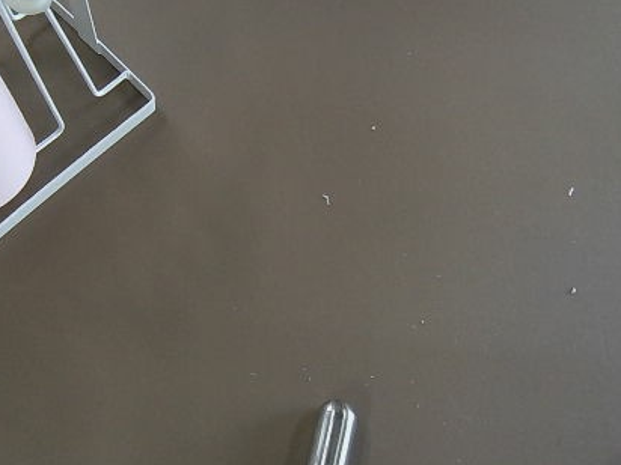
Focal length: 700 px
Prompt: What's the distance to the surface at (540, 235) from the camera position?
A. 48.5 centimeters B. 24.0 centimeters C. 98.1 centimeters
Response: A

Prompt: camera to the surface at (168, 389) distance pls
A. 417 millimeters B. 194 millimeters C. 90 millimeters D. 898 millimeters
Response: A

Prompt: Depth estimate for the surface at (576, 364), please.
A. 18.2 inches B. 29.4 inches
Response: A

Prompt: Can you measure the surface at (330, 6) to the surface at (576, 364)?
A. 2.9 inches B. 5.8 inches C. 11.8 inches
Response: C

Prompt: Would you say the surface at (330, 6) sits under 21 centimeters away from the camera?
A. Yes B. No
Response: B

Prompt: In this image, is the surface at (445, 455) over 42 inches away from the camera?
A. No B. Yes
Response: A

